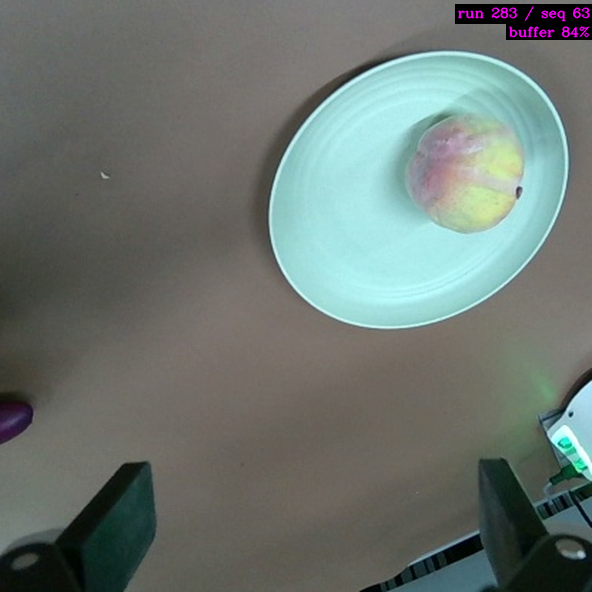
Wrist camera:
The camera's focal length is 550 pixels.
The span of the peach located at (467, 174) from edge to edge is 70 mm.
